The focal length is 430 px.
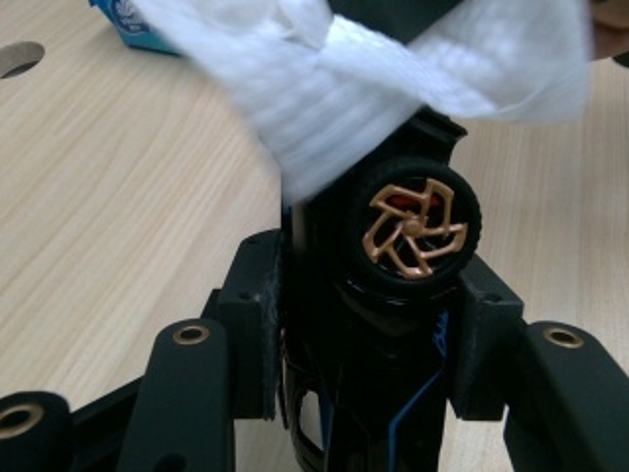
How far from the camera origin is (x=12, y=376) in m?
0.19

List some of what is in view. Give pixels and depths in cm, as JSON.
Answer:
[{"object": "white wipe", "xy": [368, 67], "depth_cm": 8.4}, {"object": "black toy car", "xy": [407, 236], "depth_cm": 7.5}]

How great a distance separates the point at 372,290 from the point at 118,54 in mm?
330

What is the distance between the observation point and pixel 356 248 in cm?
7.4

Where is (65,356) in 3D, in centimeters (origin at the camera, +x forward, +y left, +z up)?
(19.1, 11.3, -5.5)

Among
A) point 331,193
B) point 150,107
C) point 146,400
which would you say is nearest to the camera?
point 146,400

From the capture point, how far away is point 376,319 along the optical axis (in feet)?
0.26

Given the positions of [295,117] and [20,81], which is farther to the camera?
[20,81]

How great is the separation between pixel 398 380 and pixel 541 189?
0.18m

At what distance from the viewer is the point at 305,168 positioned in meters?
0.08

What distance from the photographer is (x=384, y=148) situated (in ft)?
0.25

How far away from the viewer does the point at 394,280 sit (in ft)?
0.25

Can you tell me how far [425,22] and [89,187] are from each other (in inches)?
8.78

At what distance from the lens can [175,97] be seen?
0.29 m

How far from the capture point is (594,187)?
222 mm

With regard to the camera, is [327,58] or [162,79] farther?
[162,79]

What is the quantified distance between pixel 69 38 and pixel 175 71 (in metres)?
0.11

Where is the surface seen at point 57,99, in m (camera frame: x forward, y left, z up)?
(0.298, 0.182, 0.097)
